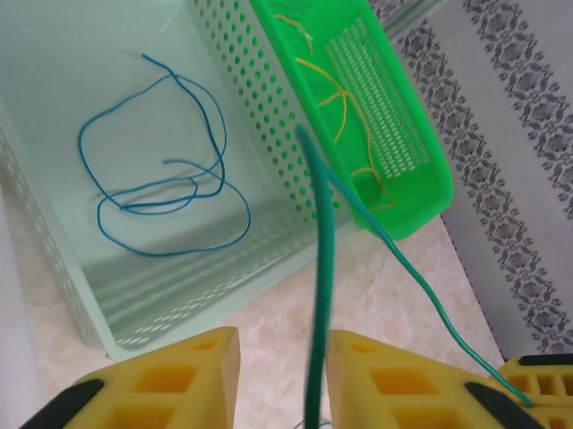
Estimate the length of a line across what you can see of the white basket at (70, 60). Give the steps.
Physical size ≈ 25.2 cm
Edges: (22, 204), (287, 79)
Size in the image = √((287 - 22)² + (204 - 79)²) = 293 px
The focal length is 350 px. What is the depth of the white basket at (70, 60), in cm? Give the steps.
Depth = focal length × physical size / size in the image = 350 × 25.2 / 293 = 30.1 cm
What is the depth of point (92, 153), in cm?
28.5
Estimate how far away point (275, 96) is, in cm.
36.6
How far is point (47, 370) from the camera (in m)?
0.223
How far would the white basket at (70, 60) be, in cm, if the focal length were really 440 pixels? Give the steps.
Depth = focal length × physical size / size in the image = 440 × 25.2 / 293 = 37.8 cm
